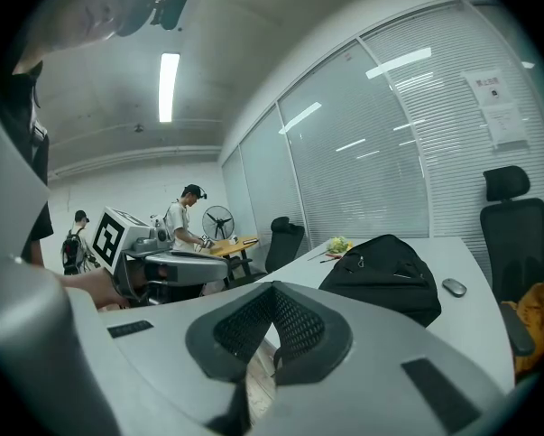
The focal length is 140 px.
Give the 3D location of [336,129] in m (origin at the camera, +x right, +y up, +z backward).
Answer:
(0.542, 0.745, -0.964)

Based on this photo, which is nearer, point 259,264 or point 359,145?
point 359,145

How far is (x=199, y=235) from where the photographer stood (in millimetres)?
2779

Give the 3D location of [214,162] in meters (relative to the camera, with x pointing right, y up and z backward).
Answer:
(-1.435, 1.361, -3.088)

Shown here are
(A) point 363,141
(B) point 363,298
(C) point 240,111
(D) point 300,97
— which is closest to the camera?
(B) point 363,298

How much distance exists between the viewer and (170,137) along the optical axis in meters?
2.379

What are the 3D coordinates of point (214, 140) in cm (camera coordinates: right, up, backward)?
(-140.2, 187.4, -288.1)

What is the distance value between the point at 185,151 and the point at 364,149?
311.9 centimetres

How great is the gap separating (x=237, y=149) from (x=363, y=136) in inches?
81.76

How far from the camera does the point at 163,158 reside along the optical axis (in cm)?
251.6

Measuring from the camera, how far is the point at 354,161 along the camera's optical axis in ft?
3.037

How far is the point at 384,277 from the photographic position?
26.4cm

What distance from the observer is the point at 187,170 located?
278.0 centimetres

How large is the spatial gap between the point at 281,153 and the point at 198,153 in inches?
88.58

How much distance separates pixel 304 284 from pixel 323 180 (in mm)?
934

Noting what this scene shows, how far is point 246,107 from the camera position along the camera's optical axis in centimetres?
181.1

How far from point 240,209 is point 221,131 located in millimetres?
1886

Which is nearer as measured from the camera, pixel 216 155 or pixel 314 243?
pixel 314 243

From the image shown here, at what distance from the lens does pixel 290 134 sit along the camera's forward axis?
1.327 meters

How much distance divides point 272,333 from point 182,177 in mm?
3383

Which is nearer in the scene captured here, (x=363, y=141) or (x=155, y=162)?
(x=363, y=141)

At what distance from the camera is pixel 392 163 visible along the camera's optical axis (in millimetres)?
715

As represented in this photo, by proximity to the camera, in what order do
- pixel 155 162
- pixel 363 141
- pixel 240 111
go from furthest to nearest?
pixel 155 162
pixel 240 111
pixel 363 141
